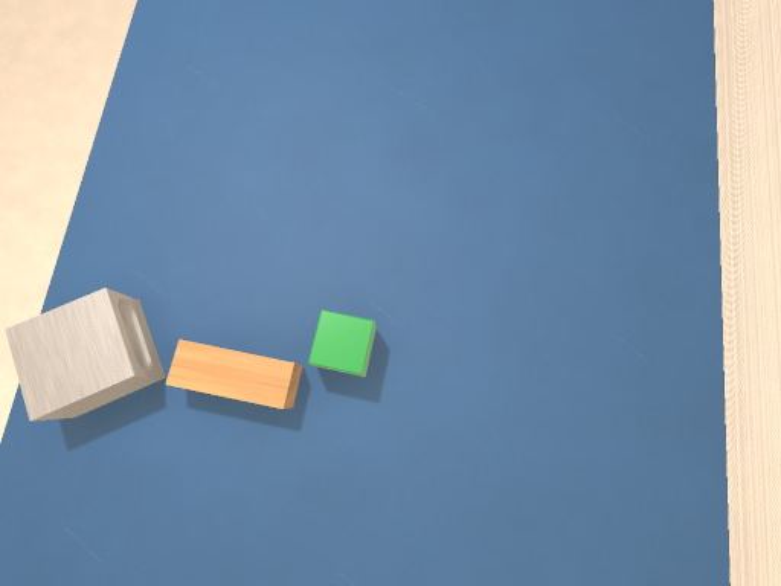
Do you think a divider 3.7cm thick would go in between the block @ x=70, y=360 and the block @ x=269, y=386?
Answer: no
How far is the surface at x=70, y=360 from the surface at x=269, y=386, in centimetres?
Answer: approx. 14.3cm
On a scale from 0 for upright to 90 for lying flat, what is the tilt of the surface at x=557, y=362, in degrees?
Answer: approx. 90 degrees
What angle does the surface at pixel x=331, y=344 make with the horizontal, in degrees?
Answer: approx. 0 degrees
